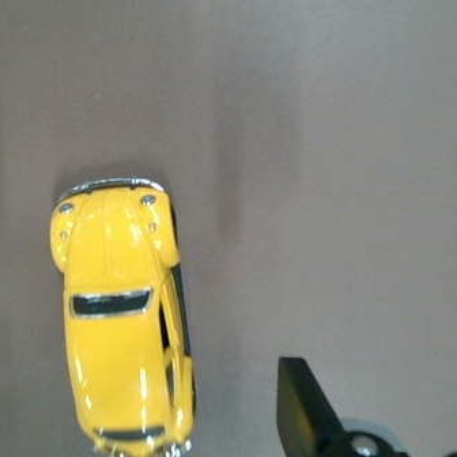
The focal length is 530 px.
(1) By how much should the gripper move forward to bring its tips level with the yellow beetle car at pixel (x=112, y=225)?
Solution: 29mm.
